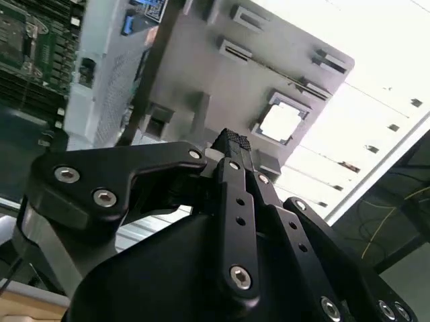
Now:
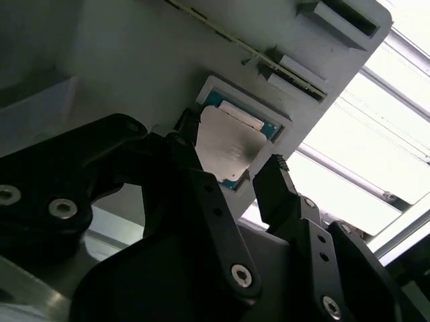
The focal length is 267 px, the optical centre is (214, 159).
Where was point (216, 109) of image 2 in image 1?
[277, 106]
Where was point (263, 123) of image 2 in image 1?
[299, 111]
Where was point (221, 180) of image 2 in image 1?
[279, 140]
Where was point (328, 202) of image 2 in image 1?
[334, 150]
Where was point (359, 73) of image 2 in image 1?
[343, 84]
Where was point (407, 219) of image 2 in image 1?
[378, 157]
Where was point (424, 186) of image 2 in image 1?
[384, 138]
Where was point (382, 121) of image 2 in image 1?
[357, 106]
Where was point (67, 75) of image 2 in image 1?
[208, 95]
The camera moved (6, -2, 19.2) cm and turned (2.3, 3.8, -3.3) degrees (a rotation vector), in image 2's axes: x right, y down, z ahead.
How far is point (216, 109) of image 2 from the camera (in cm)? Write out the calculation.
In image 1: (277, 106)
Lens distortion: small
With the camera's turn undone = (277, 106) rotated by (-2.3, -3.8, 3.3) degrees = (261, 121)
Disparity in x = 261 − 216 = 45 px
Pixels from centre = 261 − 214 = 47 px
Depth = (focal length × move right − pixels from centre × move ahead) / disparity = (267 × 6 − 47 × 19.2) / 45 = (1602 − 902.4) / 45 = 699.6 / 45 = 15.5 cm
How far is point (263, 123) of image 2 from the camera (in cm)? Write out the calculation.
In image 1: (299, 111)
Lens distortion: small
With the camera's turn undone = (299, 111) rotated by (-2.3, -3.8, 3.3) degrees = (282, 127)
Disparity in x = 282 − 263 = 19 px
Pixels from centre = 282 − 214 = 68 px
Depth = (focal length × move right − pixels from centre × move ahead) / disparity = (267 × 6 − 68 × 19.2) / 19 = (1602 − 1305.6) / 19 = 296.4 / 19 = 15.6 cm
